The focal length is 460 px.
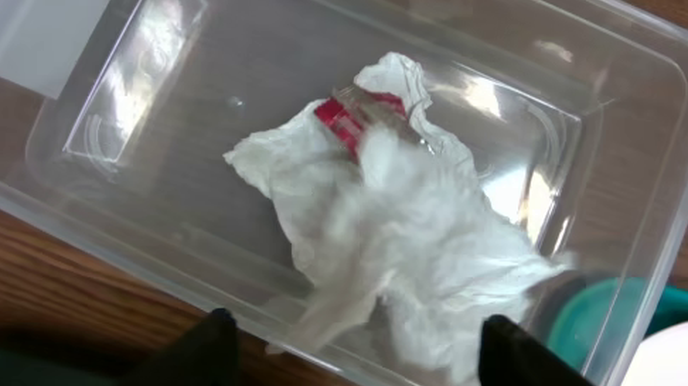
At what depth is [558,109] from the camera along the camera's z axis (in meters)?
0.284

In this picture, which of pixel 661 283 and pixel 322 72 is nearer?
pixel 661 283

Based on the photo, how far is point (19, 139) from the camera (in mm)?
288

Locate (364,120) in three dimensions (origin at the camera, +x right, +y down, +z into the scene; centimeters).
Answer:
(1.2, -4.2, 26.4)

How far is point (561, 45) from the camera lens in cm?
22.9

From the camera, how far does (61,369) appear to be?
0.287m

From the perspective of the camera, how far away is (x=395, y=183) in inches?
10.02

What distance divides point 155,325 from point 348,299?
129 mm

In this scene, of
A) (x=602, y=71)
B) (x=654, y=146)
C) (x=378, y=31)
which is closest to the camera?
(x=654, y=146)

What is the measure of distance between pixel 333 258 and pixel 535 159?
0.462 ft

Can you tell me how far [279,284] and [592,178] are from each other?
0.677ft

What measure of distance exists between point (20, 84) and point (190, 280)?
14.1cm

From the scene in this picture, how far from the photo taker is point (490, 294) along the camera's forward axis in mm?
244

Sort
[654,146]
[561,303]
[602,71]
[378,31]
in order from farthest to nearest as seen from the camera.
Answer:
[378,31] → [561,303] → [602,71] → [654,146]

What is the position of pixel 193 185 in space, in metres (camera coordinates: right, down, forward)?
(-0.093, -0.005, 0.290)

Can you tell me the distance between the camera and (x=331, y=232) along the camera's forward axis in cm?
26.2

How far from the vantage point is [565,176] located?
0.282 m

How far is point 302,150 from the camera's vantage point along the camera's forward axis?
0.271 m

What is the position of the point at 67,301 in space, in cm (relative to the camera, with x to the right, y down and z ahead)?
(-17.1, 6.7, 29.2)

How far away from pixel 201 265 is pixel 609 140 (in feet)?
0.880

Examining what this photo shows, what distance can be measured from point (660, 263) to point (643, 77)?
0.300 ft

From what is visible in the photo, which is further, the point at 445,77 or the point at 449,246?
the point at 445,77

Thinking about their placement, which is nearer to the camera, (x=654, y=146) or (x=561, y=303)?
(x=654, y=146)
